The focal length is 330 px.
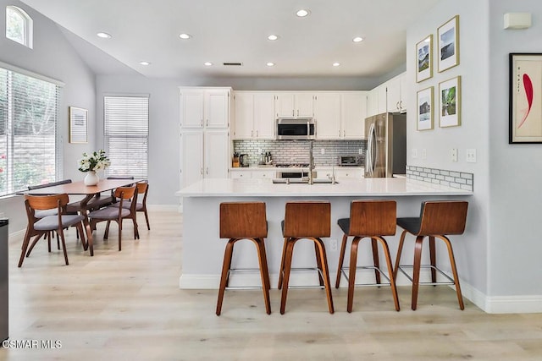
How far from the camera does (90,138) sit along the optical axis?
21.5 feet

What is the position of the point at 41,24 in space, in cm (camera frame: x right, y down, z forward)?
(-362, -246, 525)

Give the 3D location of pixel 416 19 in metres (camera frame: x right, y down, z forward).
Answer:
(1.51, -1.68, 3.46)

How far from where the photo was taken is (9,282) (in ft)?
9.94

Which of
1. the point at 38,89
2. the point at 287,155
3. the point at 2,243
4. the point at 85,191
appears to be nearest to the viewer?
the point at 2,243

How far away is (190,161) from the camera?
613 centimetres

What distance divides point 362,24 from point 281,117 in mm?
2767

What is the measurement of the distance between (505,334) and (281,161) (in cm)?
483

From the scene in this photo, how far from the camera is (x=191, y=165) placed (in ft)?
20.1

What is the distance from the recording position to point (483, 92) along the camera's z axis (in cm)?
247

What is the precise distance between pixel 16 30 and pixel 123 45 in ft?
6.13

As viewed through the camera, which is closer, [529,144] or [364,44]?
[529,144]

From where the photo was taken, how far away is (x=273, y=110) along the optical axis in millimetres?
6219

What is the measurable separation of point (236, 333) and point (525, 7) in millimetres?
3081

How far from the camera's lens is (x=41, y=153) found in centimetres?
545

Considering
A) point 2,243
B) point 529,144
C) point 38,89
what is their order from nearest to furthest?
point 2,243 → point 529,144 → point 38,89

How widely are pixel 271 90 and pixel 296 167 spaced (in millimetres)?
1530

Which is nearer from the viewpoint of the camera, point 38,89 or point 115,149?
point 38,89

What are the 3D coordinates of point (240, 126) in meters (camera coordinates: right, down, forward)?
(-0.57, -1.03, 6.29)

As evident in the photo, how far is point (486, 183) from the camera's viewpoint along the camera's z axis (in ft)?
8.09

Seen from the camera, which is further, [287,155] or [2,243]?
[287,155]

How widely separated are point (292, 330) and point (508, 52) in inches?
99.0

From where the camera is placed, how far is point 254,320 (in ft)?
7.70
